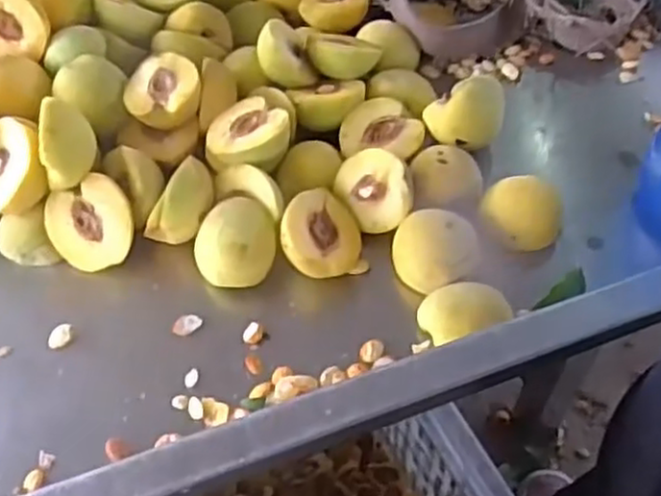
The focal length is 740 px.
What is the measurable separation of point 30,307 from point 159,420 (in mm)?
133

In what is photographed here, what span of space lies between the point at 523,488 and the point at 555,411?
0.10m

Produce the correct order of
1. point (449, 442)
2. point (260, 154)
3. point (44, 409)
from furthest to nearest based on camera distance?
point (449, 442) → point (260, 154) → point (44, 409)

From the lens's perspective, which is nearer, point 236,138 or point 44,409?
point 44,409

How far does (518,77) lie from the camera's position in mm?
611

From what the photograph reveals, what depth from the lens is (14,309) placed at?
1.654 feet

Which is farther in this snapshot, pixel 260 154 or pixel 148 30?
pixel 148 30

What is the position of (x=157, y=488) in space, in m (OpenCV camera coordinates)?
(-0.086, 0.119, 0.365)

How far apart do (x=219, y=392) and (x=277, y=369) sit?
0.04m

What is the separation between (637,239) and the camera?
0.51 m

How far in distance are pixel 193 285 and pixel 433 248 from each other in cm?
16.6

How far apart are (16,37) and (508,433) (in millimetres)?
651

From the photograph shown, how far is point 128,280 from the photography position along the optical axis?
51.5 cm

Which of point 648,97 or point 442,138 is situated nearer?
point 442,138

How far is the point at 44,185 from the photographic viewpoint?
0.50 m

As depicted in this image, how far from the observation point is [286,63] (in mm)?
556

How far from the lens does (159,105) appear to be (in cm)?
53.3

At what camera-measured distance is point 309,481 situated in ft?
2.42

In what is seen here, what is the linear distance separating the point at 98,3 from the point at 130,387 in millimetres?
322

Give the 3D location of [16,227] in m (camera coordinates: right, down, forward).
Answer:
(-0.220, -0.014, 0.522)

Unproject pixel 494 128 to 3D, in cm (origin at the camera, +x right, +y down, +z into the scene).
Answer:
(12.2, -8.9, 54.7)

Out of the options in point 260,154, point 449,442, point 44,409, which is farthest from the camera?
point 449,442

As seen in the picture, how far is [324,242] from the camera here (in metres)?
0.48
